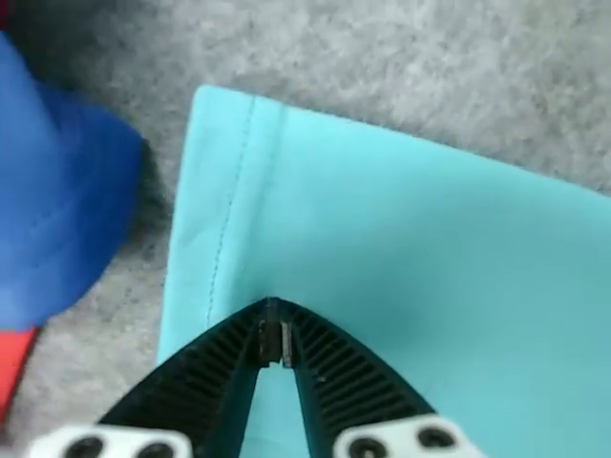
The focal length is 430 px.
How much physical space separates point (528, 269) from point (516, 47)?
0.057m

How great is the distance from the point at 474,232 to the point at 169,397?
0.083 metres

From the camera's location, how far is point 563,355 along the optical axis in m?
0.127

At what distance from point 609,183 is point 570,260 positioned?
0.022 metres

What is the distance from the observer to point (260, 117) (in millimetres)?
103

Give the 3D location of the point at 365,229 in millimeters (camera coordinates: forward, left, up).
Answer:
(113, -18, -1)

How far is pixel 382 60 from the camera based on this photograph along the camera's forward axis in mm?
100

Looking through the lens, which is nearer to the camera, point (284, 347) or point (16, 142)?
point (16, 142)

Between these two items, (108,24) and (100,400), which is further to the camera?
(100,400)

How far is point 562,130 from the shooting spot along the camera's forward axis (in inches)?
4.15

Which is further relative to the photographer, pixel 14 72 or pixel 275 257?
pixel 275 257

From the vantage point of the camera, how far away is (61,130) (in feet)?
0.251

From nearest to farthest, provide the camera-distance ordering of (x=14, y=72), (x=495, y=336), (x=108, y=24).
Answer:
(x=14, y=72) < (x=108, y=24) < (x=495, y=336)

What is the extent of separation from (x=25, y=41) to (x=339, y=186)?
0.079 m

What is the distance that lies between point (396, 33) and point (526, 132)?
0.040m

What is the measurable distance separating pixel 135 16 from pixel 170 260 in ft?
0.191

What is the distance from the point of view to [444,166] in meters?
0.107

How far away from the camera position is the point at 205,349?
99 millimetres

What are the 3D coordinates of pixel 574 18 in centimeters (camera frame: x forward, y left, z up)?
(9.7, -6.3, 4.6)

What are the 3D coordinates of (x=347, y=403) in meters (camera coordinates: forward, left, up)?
(0.085, -0.010, -0.035)

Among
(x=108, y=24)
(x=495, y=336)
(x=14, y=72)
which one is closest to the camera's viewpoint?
(x=14, y=72)

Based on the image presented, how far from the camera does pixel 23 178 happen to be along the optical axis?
0.074 m

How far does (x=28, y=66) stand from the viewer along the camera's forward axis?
0.326 feet
